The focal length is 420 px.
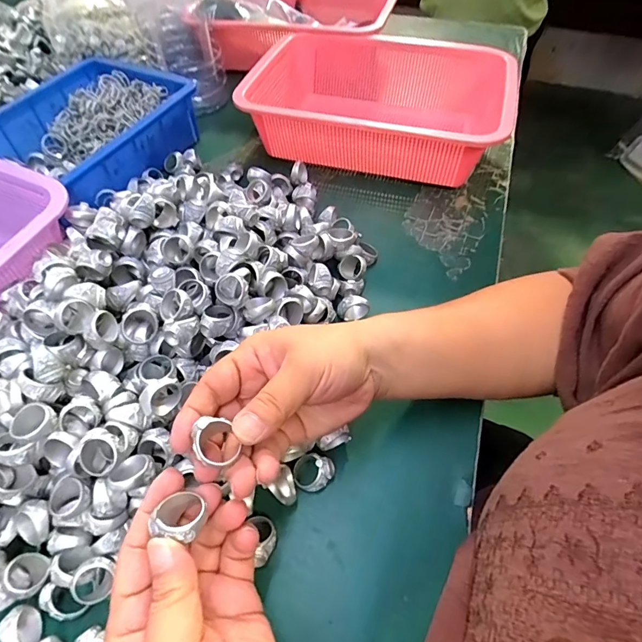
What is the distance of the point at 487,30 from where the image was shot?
2.421ft

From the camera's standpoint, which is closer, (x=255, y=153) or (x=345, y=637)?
(x=345, y=637)

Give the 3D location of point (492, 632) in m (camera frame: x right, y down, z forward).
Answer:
(0.077, 0.141, 0.193)

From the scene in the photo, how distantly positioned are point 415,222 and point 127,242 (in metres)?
0.29

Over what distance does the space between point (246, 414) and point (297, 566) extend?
123 millimetres

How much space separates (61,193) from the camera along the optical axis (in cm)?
37.1

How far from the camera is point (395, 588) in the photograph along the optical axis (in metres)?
0.27

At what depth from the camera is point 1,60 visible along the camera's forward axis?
0.55 metres

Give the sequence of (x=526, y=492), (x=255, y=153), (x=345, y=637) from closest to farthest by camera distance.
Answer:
(x=526, y=492), (x=345, y=637), (x=255, y=153)

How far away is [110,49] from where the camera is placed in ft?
1.79

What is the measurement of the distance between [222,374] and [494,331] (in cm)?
18.5

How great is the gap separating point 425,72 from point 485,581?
578mm

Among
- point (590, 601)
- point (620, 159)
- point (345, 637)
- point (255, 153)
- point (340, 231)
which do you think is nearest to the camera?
point (590, 601)

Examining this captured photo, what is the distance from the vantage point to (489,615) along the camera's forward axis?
0.657 feet

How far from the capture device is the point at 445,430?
32.3cm

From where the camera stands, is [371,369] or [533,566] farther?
[371,369]

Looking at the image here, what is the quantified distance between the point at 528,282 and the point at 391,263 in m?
0.13

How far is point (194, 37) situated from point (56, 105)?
0.682ft

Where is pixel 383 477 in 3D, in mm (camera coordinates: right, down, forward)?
(45, 112, 304)

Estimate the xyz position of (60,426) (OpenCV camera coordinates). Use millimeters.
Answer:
(-174, 70, 279)

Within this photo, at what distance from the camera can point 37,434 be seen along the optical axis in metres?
0.27

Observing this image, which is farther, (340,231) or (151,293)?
(340,231)

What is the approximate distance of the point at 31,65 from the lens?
0.57 meters
